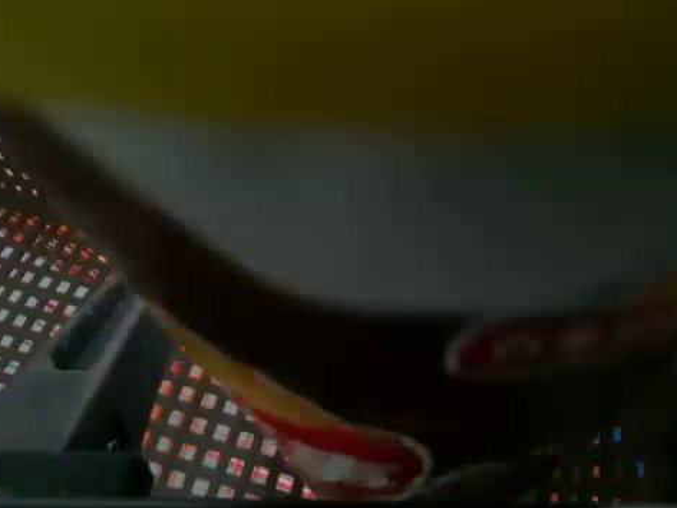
Tell me how far into the scene the point at column 202, row 392 sits, measured from the camera.
[A] 30.1 centimetres
[B] 20.4 centimetres
=> [B] 20.4 centimetres
Can you tell if the point at column 39, row 224 is closer to the camera than the point at column 185, row 373?
[A] No
[B] Yes
=> [A] No
Checking: how far is the point at column 17, row 238 from my camera right now?
[A] 24.9 centimetres
[B] 9.7 centimetres
[C] 6.0 centimetres
[D] 15.5 centimetres
=> [A] 24.9 centimetres
how far is the point at column 185, row 373 from the point at column 15, row 221 in real life
[A] 47.5 centimetres
[B] 31.2 centimetres
[C] 20.5 centimetres
[D] 13.5 centimetres
=> [D] 13.5 centimetres
distance camera the point at column 15, row 221
[A] 25.2 centimetres
[B] 12.8 centimetres
[C] 6.5 centimetres
[D] 3.3 centimetres
=> [A] 25.2 centimetres
